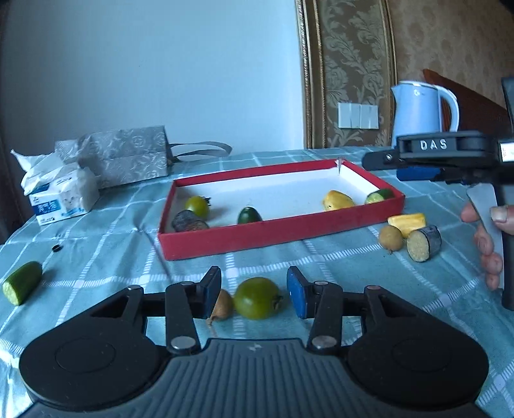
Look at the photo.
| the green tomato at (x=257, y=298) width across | 3.6 cm. |
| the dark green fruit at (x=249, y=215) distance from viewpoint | 25.3 cm. |
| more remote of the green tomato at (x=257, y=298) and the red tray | The red tray. |
